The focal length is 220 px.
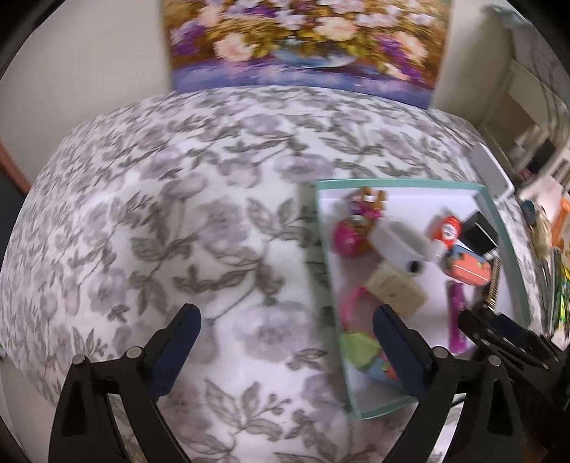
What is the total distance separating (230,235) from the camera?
0.233m

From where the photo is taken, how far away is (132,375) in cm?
4.9

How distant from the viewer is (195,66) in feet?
1.180

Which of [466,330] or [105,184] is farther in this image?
[105,184]

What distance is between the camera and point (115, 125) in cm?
37.4

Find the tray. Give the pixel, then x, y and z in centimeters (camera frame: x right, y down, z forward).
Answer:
(413, 201), at (16.7, -4.1, 25.4)

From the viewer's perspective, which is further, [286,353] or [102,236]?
[102,236]

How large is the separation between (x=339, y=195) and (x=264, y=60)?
13.68 inches

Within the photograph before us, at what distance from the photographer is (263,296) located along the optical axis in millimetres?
203

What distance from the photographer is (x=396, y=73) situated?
0.341 metres

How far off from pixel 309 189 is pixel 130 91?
23.14 inches

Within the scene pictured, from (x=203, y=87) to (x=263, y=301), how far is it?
1.557ft

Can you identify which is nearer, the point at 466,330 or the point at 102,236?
the point at 466,330

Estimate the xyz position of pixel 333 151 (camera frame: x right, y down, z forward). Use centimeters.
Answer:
(6.8, -11.4, 29.6)

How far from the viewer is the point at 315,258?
221 millimetres

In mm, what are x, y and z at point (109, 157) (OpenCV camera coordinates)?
(-340, -150, 313)

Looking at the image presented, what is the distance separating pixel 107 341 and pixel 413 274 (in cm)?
31.6

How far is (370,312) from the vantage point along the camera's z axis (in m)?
0.191
